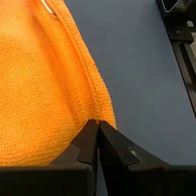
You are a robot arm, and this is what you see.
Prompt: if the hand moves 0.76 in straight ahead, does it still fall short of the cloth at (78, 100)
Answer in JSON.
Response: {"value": false}

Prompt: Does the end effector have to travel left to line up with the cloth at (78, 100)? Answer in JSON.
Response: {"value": true}

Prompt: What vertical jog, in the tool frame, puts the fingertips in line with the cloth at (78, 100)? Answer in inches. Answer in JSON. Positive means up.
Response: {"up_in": 0.6}

